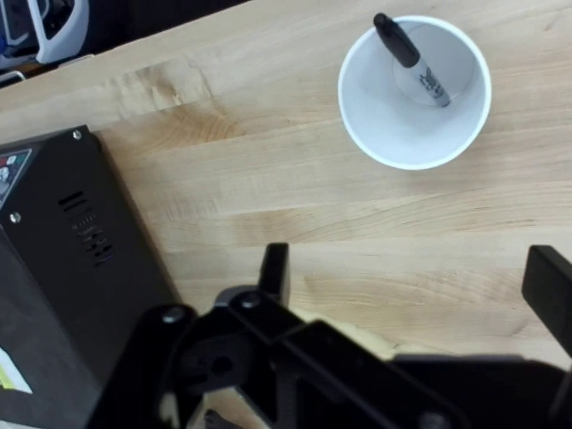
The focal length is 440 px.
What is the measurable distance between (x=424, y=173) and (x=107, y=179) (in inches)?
13.80

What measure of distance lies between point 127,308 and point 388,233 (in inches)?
12.43

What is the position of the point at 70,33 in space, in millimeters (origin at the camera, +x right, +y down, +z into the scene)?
(-594, -501, 1274)

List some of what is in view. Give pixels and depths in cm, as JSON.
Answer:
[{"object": "pen", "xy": [410, 54], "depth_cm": 24.5}, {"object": "black box", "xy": [55, 268], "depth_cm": 45.8}, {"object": "worktop", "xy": [407, 227], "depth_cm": 41.0}]

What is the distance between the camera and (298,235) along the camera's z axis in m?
0.47

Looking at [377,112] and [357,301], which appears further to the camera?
[357,301]

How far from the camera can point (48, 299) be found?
45.2cm

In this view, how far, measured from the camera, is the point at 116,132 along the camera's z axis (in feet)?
1.65

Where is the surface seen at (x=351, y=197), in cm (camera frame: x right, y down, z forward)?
(6.4, -1.6, 42.0)

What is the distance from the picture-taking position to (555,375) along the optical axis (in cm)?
8.6

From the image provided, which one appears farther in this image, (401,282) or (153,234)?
(153,234)

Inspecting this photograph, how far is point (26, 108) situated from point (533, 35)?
54.0 centimetres

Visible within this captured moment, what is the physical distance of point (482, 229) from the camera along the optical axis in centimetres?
37.9

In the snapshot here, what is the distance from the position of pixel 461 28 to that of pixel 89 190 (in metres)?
0.40

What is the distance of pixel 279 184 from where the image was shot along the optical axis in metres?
0.45

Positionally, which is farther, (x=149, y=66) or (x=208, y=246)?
(x=208, y=246)

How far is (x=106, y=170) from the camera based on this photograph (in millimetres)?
514

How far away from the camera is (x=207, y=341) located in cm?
11.1
